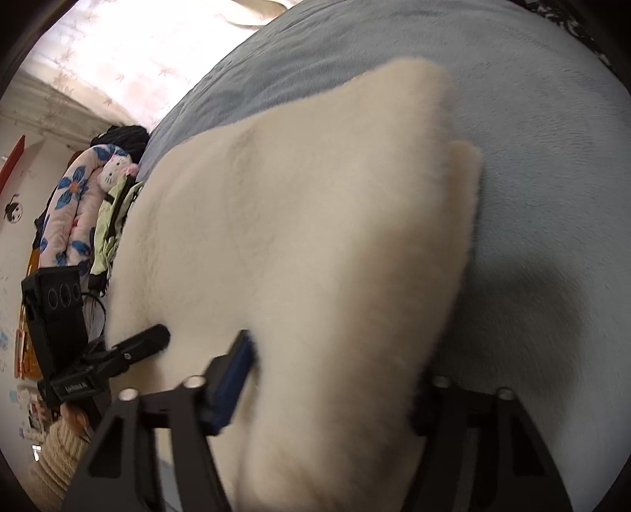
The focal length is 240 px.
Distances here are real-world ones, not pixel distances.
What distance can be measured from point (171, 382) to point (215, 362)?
3.29 inches

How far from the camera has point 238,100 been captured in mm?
333

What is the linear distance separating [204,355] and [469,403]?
0.437ft

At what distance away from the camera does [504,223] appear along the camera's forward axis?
0.090 meters

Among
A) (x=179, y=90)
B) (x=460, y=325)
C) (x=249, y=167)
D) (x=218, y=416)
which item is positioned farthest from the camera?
(x=179, y=90)

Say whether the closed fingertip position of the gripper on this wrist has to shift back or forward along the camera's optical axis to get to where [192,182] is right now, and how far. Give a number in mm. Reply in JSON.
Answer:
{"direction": "forward", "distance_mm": 23}

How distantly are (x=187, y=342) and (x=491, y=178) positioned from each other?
0.202m

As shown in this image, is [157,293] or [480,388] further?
[157,293]

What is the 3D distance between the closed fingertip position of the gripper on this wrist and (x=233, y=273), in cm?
5.8

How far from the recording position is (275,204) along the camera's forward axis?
11.8 centimetres

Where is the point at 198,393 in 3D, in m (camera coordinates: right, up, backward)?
(-0.040, -0.042, -0.068)

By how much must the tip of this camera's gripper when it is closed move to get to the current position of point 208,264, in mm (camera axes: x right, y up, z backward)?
(-65, 40, -4)

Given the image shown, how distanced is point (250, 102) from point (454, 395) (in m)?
0.414

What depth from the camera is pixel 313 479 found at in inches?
2.43

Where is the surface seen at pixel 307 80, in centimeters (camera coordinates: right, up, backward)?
(-1.0, 23.2, -22.7)

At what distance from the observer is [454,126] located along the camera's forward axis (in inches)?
4.52

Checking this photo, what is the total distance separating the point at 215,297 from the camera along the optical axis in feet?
0.418

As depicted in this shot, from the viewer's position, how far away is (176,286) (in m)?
0.141

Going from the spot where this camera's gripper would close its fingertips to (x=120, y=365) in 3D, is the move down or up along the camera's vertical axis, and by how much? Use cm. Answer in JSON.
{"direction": "down", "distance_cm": 2.7}

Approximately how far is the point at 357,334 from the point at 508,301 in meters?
0.074

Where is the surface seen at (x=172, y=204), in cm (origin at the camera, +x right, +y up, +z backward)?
(-11.1, 5.1, -15.7)

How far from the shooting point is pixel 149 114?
87.4cm

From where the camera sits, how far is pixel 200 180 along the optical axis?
5.87 inches

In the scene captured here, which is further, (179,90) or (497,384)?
(179,90)

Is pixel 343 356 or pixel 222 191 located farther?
pixel 222 191

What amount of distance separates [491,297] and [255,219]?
12.3cm

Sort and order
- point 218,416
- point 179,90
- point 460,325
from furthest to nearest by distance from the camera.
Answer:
point 179,90
point 460,325
point 218,416
